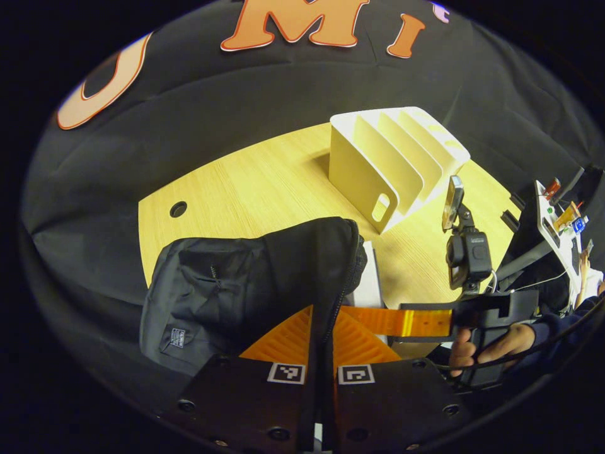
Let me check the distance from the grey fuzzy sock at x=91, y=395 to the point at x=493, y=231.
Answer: Grey fuzzy sock not visible
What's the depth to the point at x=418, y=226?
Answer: 15.7 in
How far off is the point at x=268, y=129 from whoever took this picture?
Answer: 20.4 in
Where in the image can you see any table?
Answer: x=271, y=183
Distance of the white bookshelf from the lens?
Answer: 13.6 in
